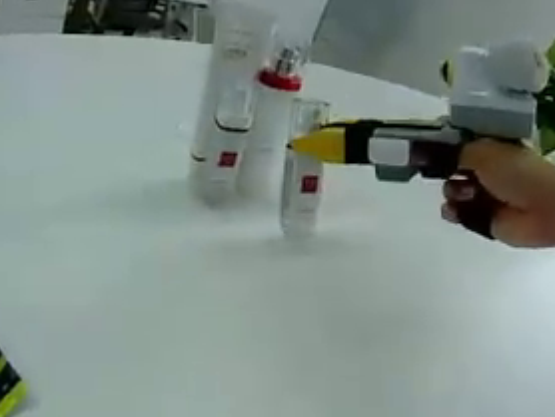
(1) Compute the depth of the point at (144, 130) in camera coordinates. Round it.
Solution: about 0.51m
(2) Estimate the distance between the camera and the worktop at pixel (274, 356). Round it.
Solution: about 0.27m
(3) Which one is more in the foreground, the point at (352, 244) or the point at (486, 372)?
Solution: the point at (486, 372)
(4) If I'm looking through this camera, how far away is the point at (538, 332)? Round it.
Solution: about 0.38m
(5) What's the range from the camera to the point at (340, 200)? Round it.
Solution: about 0.49m
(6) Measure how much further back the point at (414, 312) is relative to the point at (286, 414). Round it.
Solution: about 0.12m
